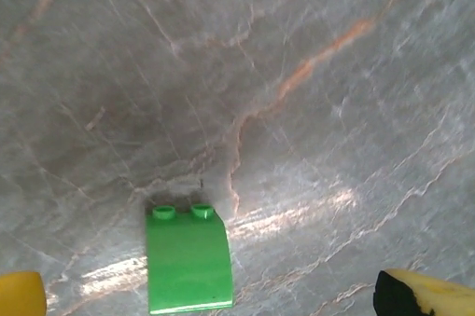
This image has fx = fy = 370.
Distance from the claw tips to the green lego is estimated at 0.044 m.
